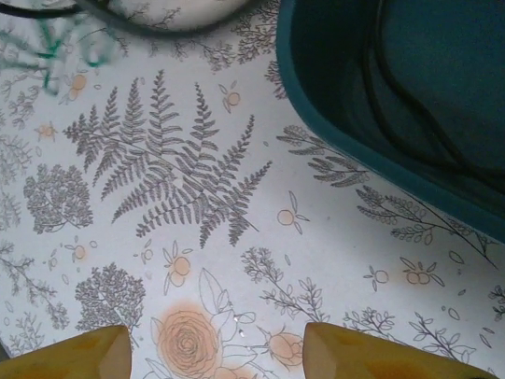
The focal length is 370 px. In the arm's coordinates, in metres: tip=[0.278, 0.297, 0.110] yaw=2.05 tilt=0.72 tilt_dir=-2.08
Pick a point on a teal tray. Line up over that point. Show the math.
Teal tray: at (445, 39)
Where the gripper would land: (301, 299)
Offset right in the picture ≈ 0.072 m
Offset up in the picture ≈ 0.114 m
Picture right, in the arm's axes = (cos(yaw), sin(yaw)) = (cos(2.05), sin(2.05)) = (-0.461, 0.887)
Picture up, in the arm's axes = (-sin(yaw), cos(yaw)) = (-0.887, -0.461)
Move = offset right × picture right + offset up × picture up = 0.072 × (-0.461, 0.887) + 0.114 × (-0.887, -0.461) = (-0.134, 0.011) m
New position = tip + move = (0.278, 0.297) + (-0.134, 0.011) = (0.144, 0.308) m
Length of the move = √((-0.134)² + 0.011²) = 0.134 m
Lined up before moving (within 0.02 m)? 0.134 ≥ 0.02, so no
